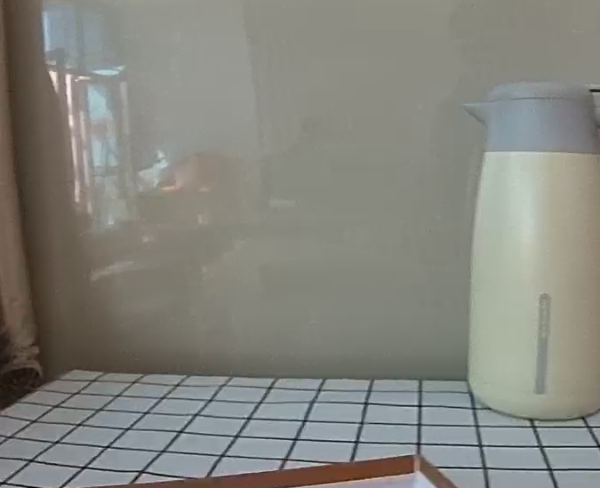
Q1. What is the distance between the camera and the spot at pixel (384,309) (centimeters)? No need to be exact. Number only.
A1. 66

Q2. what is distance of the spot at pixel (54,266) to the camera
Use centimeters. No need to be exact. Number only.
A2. 73

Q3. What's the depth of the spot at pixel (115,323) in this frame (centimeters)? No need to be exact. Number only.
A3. 72

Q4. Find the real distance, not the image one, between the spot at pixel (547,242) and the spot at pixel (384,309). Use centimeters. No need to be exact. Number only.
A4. 21

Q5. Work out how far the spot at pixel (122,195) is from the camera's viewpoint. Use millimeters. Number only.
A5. 712

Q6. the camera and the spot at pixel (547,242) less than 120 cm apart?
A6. yes

